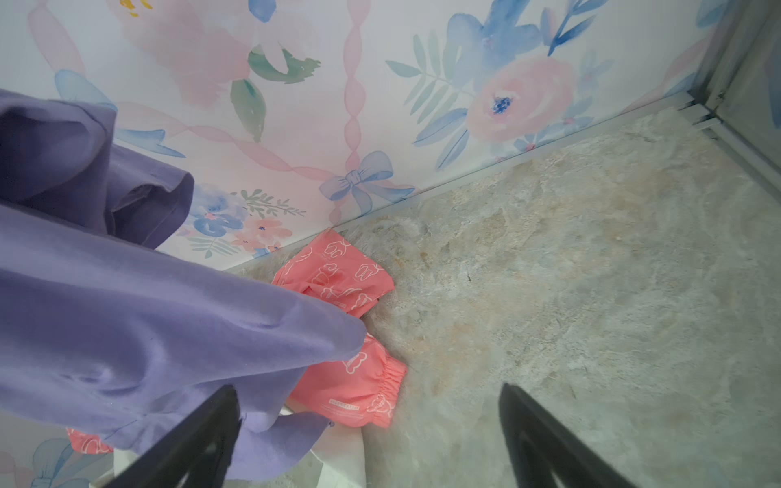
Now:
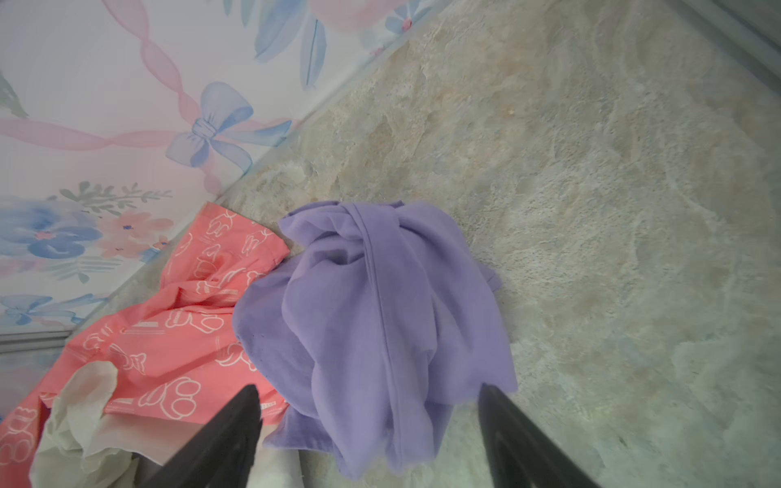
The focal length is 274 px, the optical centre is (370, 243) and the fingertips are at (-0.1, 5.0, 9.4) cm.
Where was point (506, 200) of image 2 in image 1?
[604, 306]
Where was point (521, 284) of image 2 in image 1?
[610, 381]
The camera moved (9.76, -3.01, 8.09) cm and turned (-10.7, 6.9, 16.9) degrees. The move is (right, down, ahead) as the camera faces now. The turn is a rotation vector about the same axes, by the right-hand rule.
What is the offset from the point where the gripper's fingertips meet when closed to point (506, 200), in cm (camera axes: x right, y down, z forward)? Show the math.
In image 1: (604, 306)
Lens distortion: small
Corrected for the turn = (604, 306) rotated by (10.7, -6.9, -16.9) degrees = (552, 192)
Disparity in x = 552 - 506 = 46 px
Pixels from centre = 552 - 370 = 182 px
Depth = (focal length · move right - pixels from centre · move ahead) / disparity = (274 · 9.76 - 182 · 8.09) / 46 = (2674.24 - 1472.38) / 46 = 1201.86 / 46 = 26.1 cm
Right of the camera ≈ 13.0 cm
Down from the camera ≈ -3.9 cm
From the fingertips = (right, down, depth) - fingertips = (13.0, -3.9, 26.1) - (-0.1, 5.0, 9.4) = (13.1, -8.9, 16.7) cm
Between the fingers? no
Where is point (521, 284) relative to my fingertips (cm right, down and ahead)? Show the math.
In image 1: (610, 381)
Lens distortion: small
Corrected for the turn = (610, 381) rotated by (10.7, -6.9, -16.9) degrees = (566, 254)
Disparity in x = 566 - 521 = 45 px
Pixels from centre = 566 - 370 = 196 px
Depth = (focal length · move right - pixels from centre · move ahead) / disparity = (274 · 9.76 - 196 · 8.09) / 45 = (2674.24 - 1585.64) / 45 = 1088.6 / 45 = 24.2 cm
Right of the camera ≈ 13.4 cm
Down from the camera ≈ 3.4 cm
From the fingertips = (right, down, depth) - fingertips = (13.4, 3.4, 24.2) - (-0.1, 5.0, 9.4) = (13.5, -1.6, 14.8) cm
Between the fingers? no
